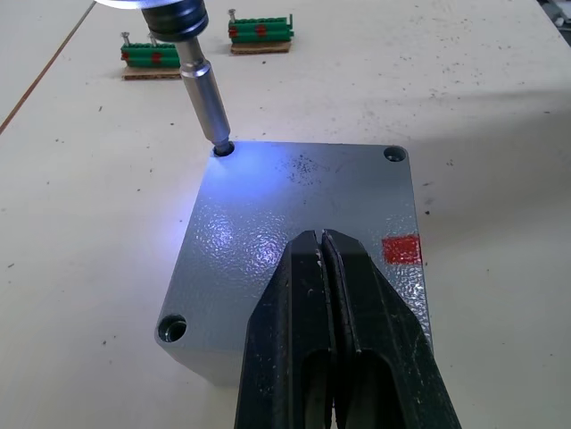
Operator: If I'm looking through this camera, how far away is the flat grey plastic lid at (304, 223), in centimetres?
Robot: 10.8 centimetres
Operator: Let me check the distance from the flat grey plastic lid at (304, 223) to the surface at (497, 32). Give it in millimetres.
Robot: 257 millimetres
